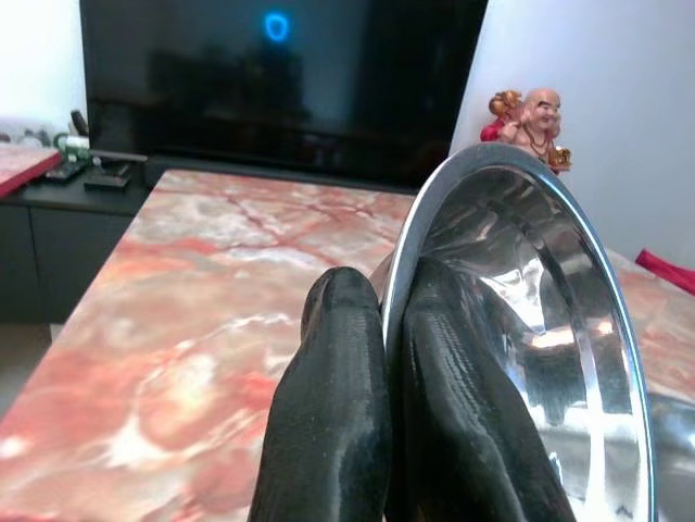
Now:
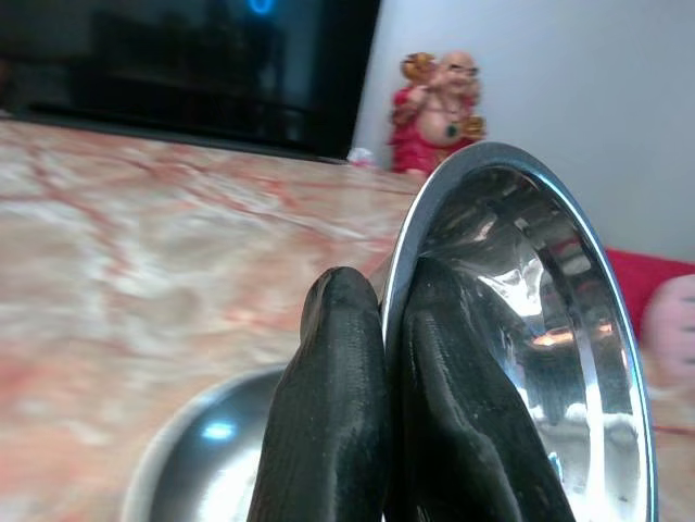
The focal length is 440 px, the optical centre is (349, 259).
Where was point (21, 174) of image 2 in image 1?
[243, 222]
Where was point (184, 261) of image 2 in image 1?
hidden
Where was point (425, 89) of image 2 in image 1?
[515, 125]
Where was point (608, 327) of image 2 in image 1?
moved
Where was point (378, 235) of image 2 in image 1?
hidden
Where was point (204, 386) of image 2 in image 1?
hidden
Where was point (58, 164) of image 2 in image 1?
[259, 211]
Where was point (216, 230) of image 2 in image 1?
hidden
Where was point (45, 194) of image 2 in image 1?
[278, 241]
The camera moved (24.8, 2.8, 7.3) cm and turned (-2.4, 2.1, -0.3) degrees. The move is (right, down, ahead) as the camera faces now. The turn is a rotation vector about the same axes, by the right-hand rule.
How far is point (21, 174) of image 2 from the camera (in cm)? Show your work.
Same point in image 1: (243, 222)
Lens distortion: small
Without the rotation = (243, 222) rotated by (2.4, -2.1, 0.3) degrees = (226, 202)
Shift in x = 226 - 21 = 205 px
Pixels from centre = 226 - 349 = -123 px
Depth = (focal length × move right - pixels from centre × move ahead) / shift = (440 × 24.8 - (-123) × 7.3) / 205 = (10912 - (-897.9)) / 205 = 11809.9 / 205 = 57.6 cm
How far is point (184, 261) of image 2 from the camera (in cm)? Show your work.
Same point in image 1: hidden, so can't triangulate
Estimated depth ≈ 44.8 cm
